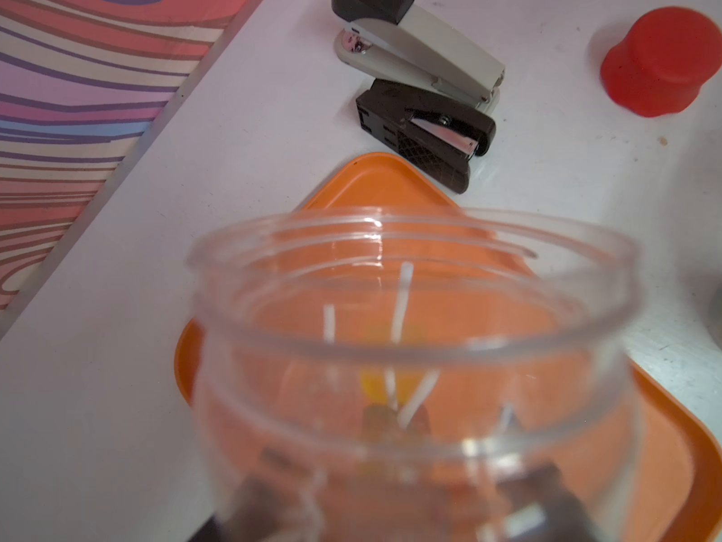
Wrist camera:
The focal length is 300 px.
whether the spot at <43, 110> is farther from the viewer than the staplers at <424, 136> Yes
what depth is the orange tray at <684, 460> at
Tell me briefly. Roughly 7 inches.
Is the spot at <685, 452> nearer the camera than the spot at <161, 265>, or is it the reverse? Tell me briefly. That's the spot at <685, 452>.
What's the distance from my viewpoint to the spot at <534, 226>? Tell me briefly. I'd estimate 9 inches.
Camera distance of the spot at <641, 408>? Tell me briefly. Looks like 7 inches.
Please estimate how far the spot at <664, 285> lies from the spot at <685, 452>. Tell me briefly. Around 4 inches, point to point.
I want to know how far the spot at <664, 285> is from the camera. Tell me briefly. It's roughly 8 inches from the lens.
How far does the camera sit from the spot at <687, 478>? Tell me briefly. It's 7 inches away.
